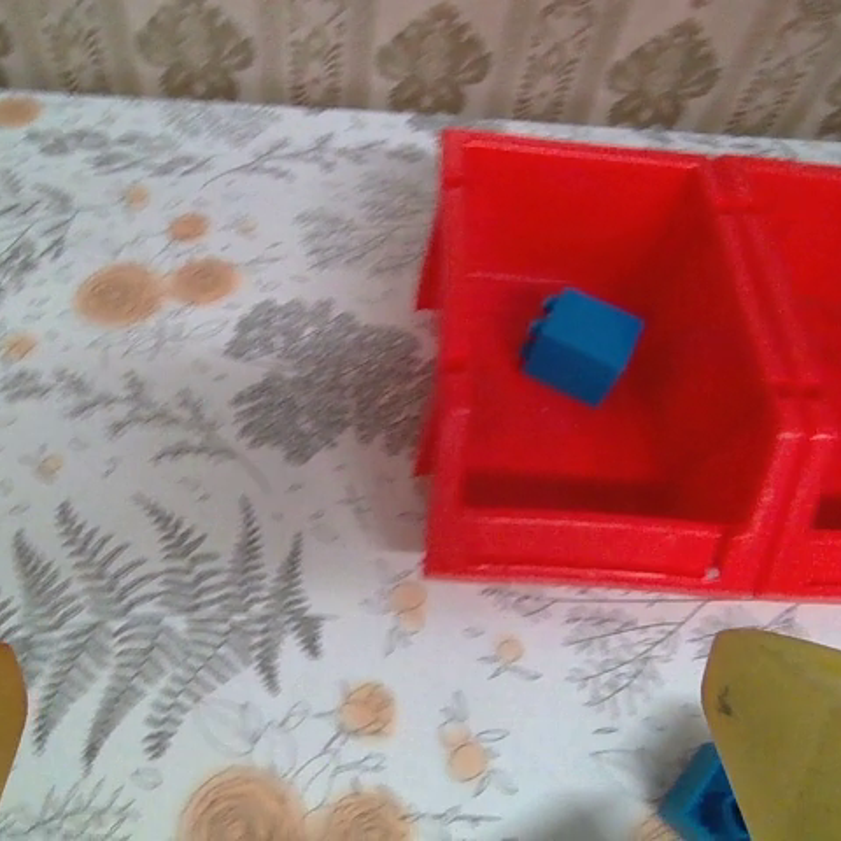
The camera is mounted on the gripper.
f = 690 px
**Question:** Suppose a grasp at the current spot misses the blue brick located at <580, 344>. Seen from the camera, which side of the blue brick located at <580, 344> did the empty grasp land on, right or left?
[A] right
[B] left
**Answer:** [B]

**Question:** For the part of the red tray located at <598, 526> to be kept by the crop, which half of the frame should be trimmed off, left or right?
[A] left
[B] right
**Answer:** [A]

